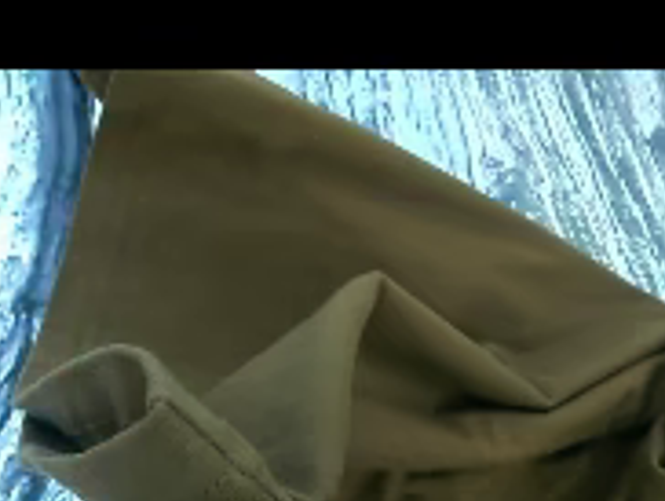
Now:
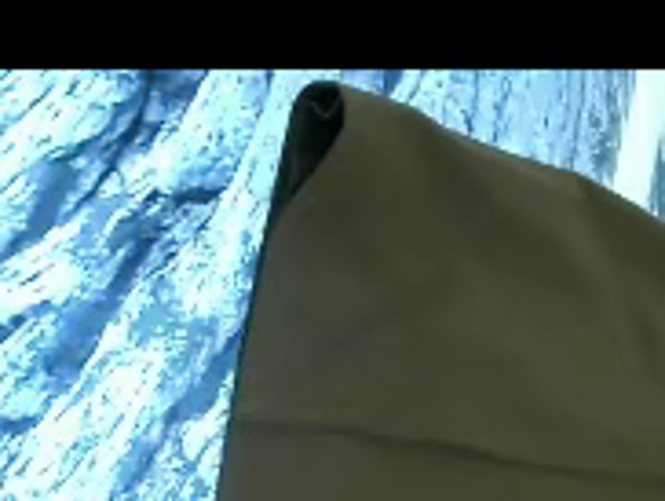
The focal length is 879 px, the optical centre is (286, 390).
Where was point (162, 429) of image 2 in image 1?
out of view
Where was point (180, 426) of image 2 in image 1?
out of view
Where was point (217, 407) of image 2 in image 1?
out of view
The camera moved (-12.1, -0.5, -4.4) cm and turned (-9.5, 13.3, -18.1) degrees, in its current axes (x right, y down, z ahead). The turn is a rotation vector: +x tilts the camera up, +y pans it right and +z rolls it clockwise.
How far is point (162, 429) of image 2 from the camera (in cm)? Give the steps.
Match in image 1: out of view, so can't triangulate
Estimated depth ~ 36.4 cm
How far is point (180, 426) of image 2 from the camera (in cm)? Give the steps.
Match in image 1: out of view, so can't triangulate
Estimated depth ~ 36.7 cm
